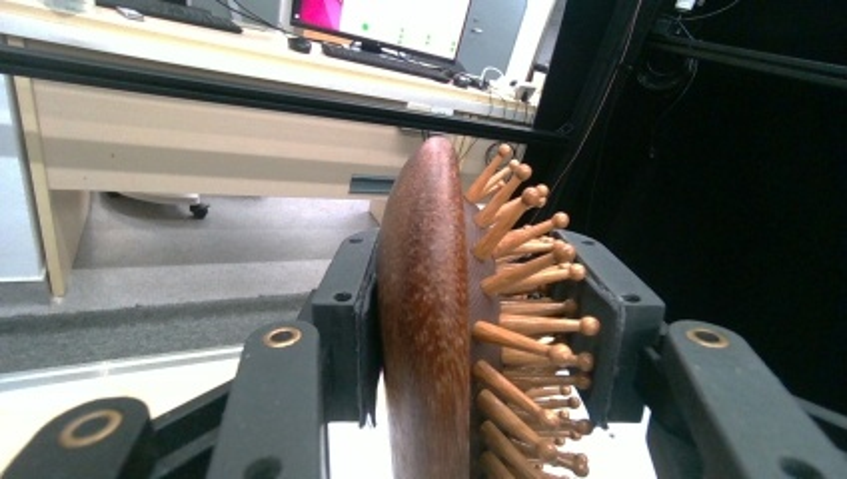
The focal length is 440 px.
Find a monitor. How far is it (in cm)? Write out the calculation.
Pixel: (416, 26)
Endpoints: (318, 30), (462, 30)
Apparent span = 462 - 318 = 144 px
Actual span ~ 53.2 cm
Distance = focal length * actual span / apparent span = 440 * 53.2 / 144 = 162.6 cm
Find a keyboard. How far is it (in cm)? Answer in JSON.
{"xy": [194, 18], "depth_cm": 121.9}
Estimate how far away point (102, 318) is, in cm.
118.3
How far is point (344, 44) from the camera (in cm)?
150.8
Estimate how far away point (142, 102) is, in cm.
106.8
